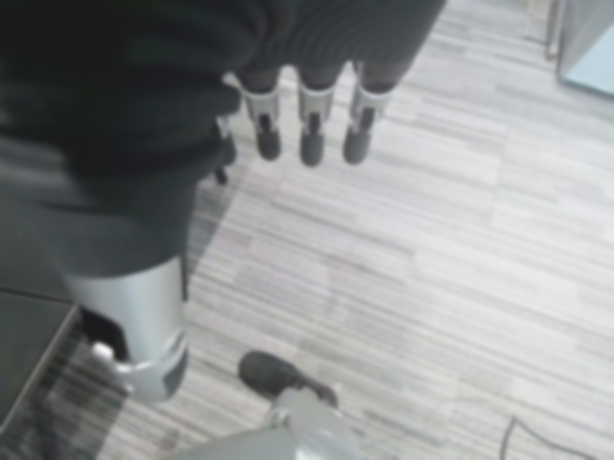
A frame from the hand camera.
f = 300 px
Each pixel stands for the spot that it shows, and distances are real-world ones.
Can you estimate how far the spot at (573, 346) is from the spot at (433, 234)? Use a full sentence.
The vector from the spot at (433, 234) to the spot at (573, 346) has a length of 12.2 in.
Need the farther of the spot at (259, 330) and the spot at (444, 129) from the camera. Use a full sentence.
Out of the spot at (259, 330) and the spot at (444, 129), the one further from the camera is the spot at (444, 129).
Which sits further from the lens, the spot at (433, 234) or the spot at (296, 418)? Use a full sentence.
For the spot at (296, 418) versus the spot at (433, 234), the deeper object is the spot at (433, 234).
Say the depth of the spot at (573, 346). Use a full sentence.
Measured from the camera, the spot at (573, 346) is 21.5 in away.
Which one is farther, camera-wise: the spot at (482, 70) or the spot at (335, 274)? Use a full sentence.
Comparing the spot at (482, 70) with the spot at (335, 274), the object at greater depth is the spot at (482, 70).
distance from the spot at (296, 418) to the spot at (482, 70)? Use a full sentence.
As the crow flies, the spot at (296, 418) to the spot at (482, 70) is 37.0 in.
